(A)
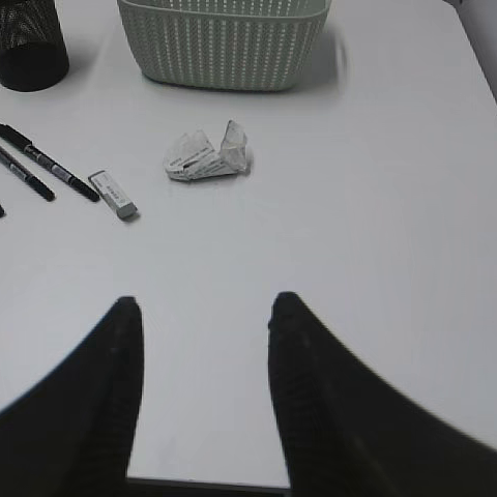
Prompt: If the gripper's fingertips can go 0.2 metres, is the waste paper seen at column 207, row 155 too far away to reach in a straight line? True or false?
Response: True

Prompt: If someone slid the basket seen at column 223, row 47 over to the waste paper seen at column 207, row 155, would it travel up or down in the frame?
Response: down

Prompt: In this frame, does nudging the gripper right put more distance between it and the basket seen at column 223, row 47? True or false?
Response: False

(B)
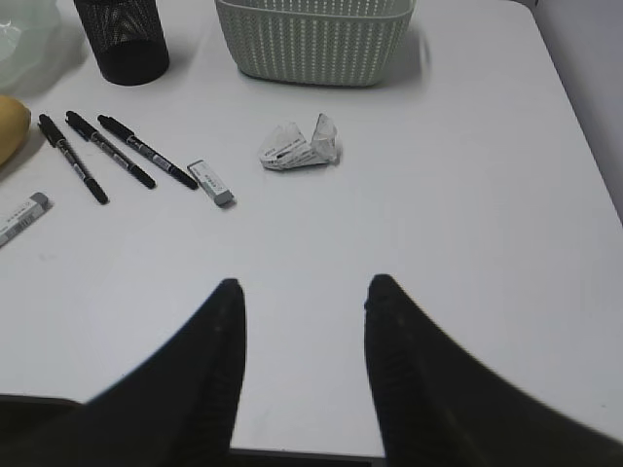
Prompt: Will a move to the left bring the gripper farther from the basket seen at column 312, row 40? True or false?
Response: True

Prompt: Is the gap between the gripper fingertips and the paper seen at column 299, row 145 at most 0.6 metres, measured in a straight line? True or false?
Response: True

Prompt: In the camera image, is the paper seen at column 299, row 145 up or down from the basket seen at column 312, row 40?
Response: down

